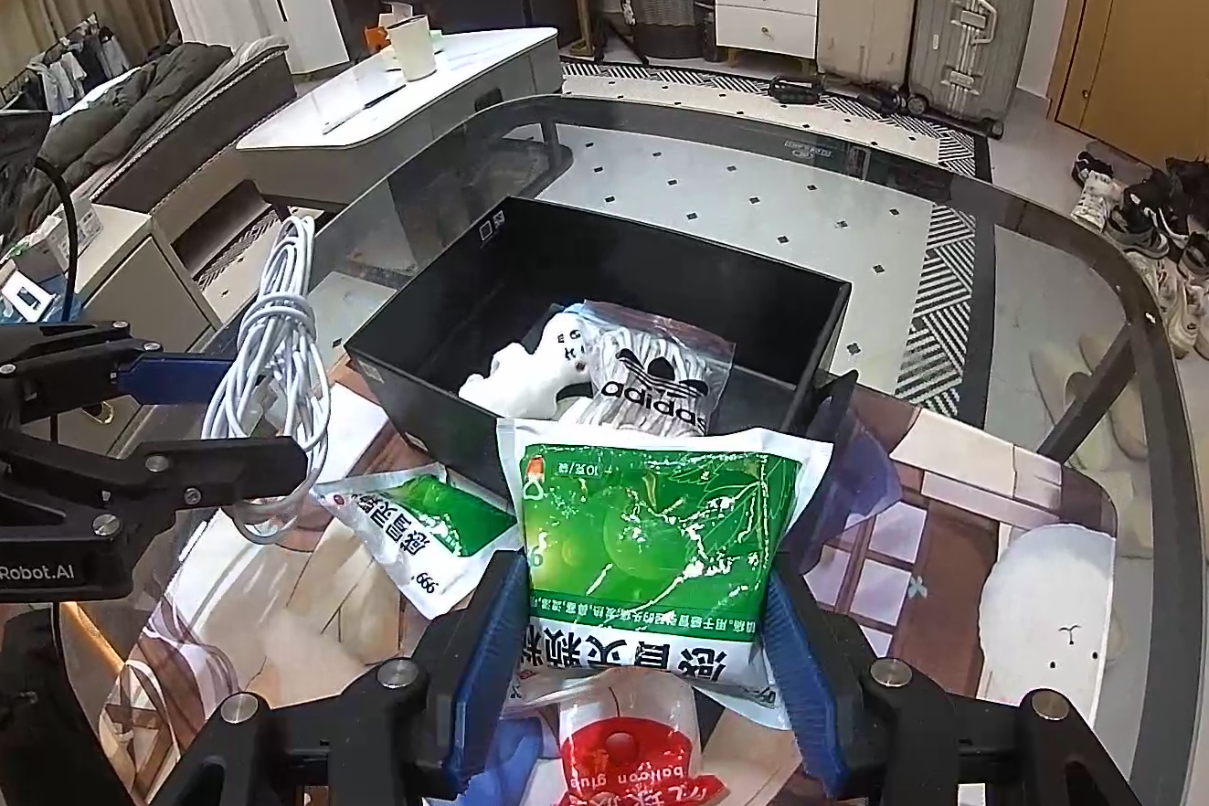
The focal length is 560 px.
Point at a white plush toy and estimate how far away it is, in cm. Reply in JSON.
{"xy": [522, 383], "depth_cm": 24.5}
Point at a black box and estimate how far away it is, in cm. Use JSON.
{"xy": [526, 259], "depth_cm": 28.6}
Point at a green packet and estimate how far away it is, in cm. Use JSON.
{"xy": [653, 539], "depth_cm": 11.5}
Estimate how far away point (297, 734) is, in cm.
6.3
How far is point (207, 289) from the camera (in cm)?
117.9
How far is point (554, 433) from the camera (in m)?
0.13
